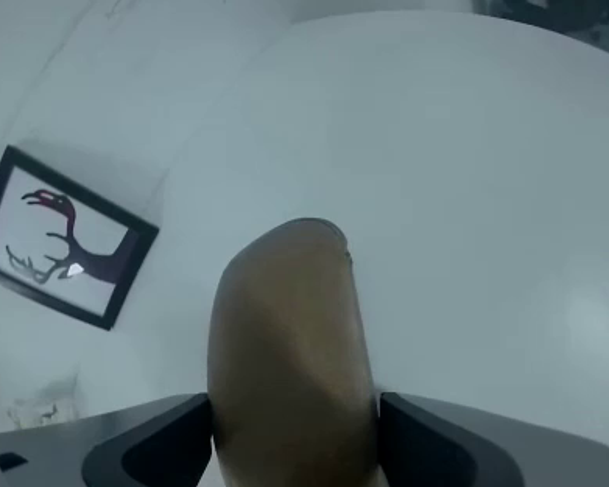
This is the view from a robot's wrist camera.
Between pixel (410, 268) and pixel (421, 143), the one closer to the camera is pixel (410, 268).
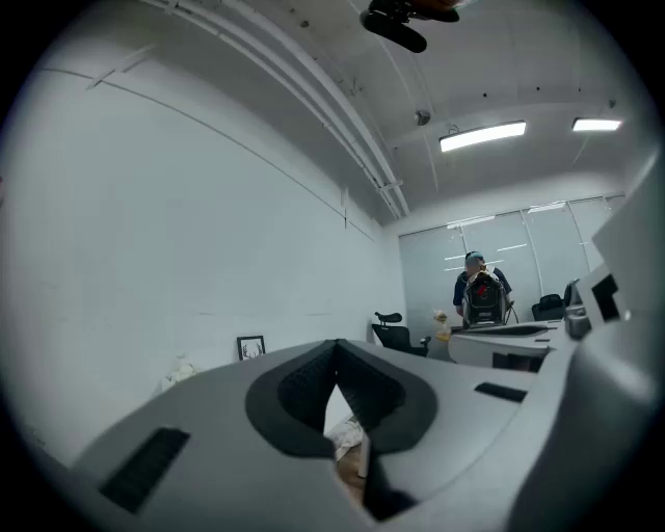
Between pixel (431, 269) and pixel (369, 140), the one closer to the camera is pixel (369, 140).
